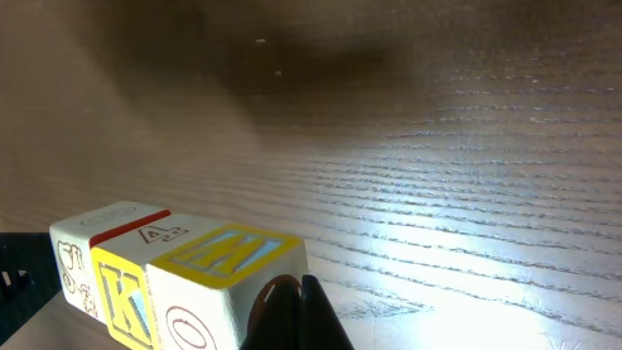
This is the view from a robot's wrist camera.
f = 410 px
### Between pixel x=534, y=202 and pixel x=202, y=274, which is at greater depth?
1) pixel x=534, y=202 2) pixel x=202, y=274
1) pixel x=534, y=202

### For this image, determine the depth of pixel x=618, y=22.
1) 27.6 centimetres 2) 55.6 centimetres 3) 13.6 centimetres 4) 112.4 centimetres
3) 13.6 centimetres

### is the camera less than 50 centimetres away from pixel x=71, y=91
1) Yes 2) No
1) Yes

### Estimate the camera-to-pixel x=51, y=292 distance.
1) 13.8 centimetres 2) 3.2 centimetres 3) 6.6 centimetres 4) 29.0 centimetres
1) 13.8 centimetres

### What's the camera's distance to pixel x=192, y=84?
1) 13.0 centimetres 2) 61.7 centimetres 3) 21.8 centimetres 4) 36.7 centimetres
3) 21.8 centimetres

